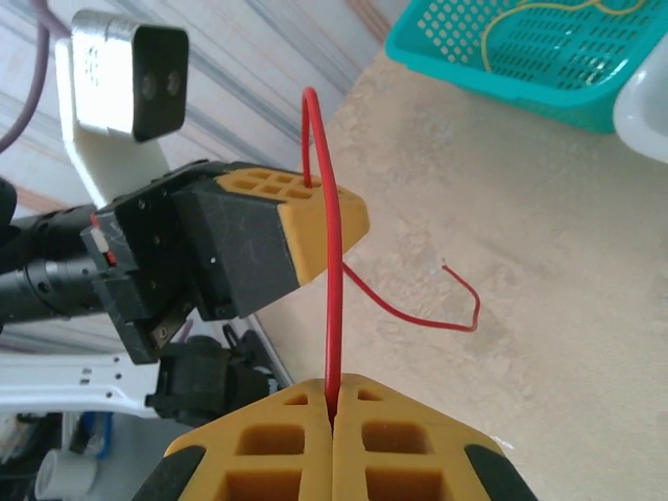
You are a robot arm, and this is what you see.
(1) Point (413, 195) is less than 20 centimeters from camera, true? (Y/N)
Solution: N.
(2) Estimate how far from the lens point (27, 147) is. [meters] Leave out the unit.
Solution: 0.54
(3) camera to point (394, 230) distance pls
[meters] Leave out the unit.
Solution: 0.48
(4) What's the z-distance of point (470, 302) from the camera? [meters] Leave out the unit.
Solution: 0.39
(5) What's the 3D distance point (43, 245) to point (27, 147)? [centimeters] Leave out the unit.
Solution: 47
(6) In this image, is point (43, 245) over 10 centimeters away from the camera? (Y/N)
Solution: Y.
